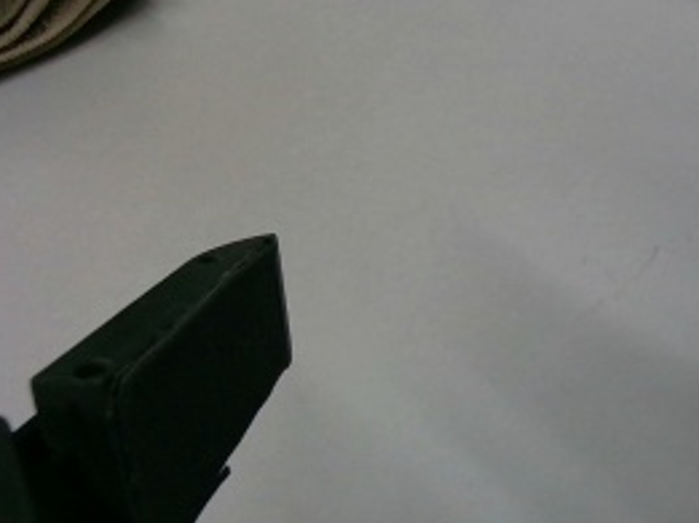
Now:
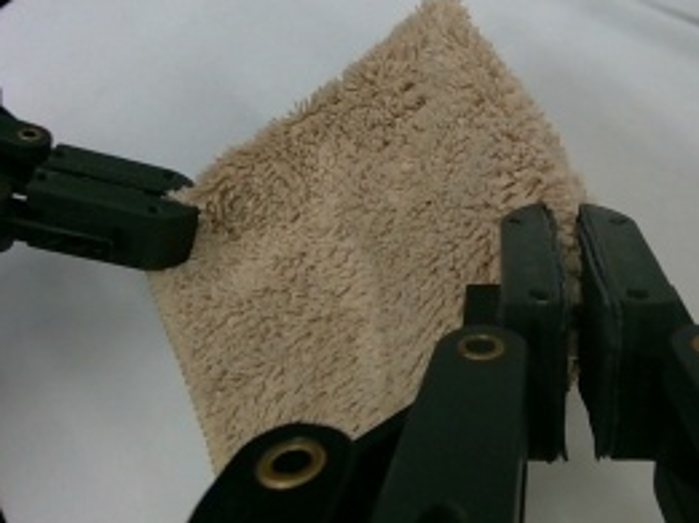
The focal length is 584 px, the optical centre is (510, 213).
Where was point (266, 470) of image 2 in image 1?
on the gripper
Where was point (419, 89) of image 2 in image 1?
out of view
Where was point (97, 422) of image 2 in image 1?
out of view
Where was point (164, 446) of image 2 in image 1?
out of view
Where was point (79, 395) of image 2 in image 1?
out of view
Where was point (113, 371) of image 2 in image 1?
out of view
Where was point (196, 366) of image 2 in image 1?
out of view
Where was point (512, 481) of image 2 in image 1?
on the gripper
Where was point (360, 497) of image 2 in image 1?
on the gripper
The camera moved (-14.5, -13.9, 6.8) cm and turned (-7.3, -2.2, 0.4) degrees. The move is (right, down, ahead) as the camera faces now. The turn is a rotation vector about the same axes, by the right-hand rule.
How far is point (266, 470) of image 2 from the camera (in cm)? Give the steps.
In image 1: it moves with the camera, so can't triangulate
Estimated depth ≈ 5.4 cm
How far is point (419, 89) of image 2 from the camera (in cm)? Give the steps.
In image 1: out of view, so can't triangulate
Estimated depth ≈ 17.3 cm
